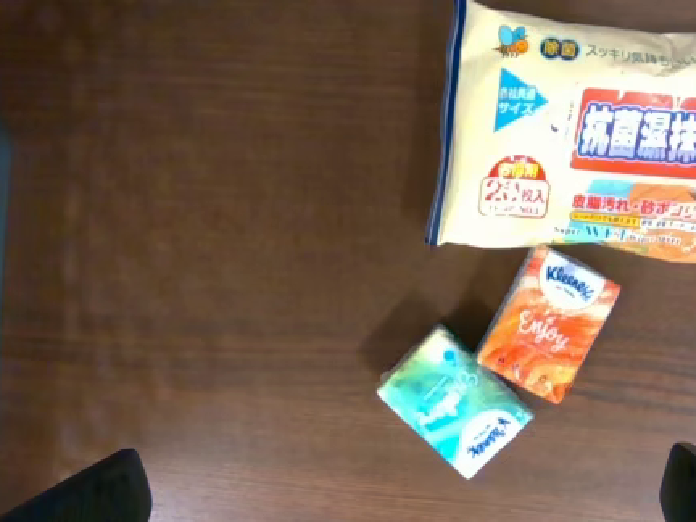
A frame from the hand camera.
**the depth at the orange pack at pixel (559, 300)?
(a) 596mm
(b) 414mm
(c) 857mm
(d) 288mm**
(d)

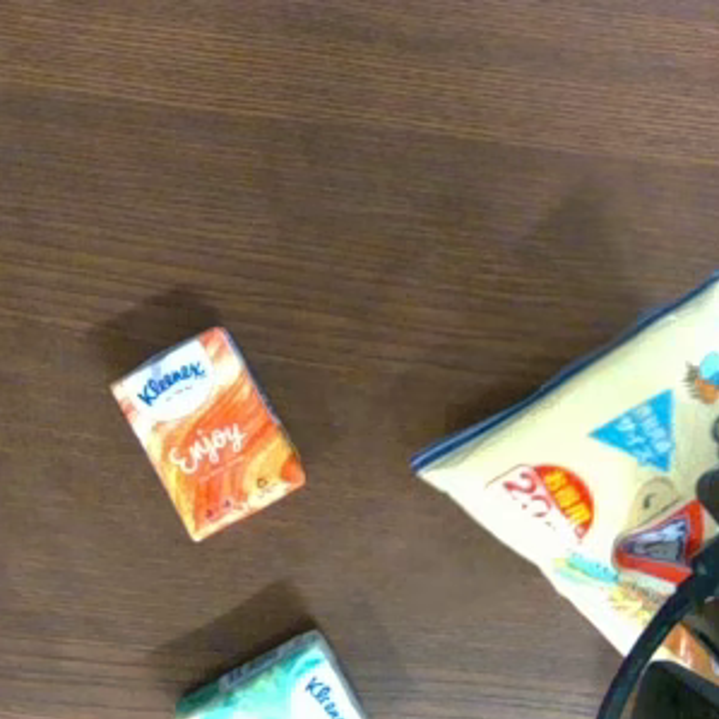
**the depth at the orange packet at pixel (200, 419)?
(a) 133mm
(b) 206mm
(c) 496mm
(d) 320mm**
(d)

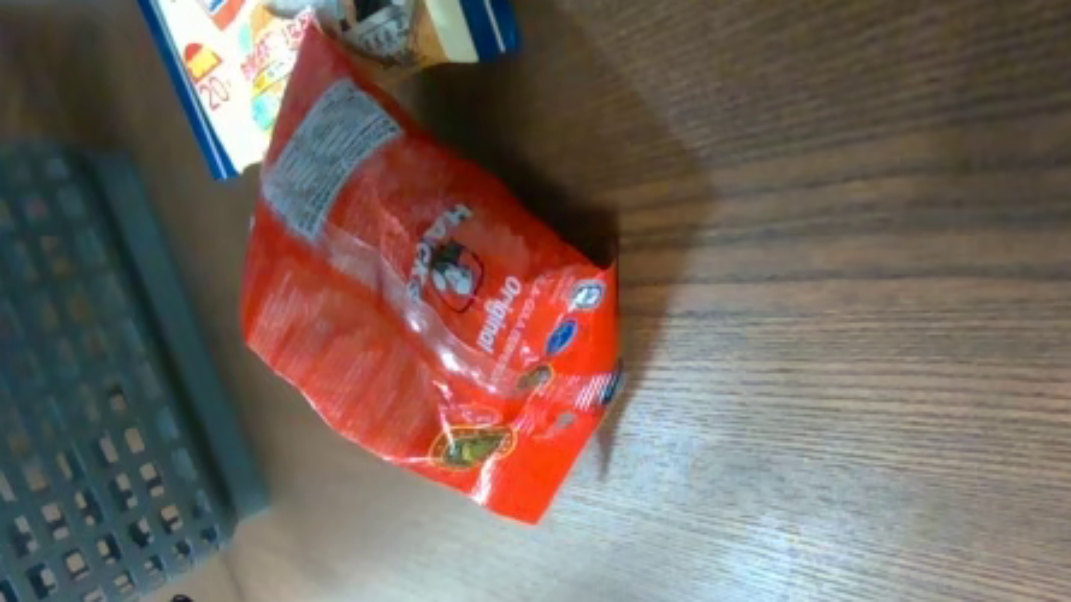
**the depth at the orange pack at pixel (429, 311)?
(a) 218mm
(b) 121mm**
(a)

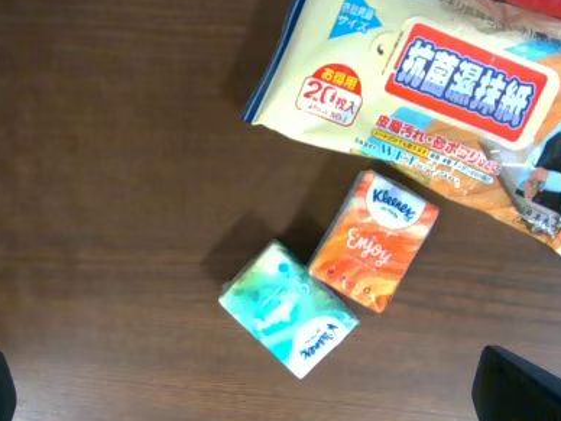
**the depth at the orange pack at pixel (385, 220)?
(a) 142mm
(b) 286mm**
(b)

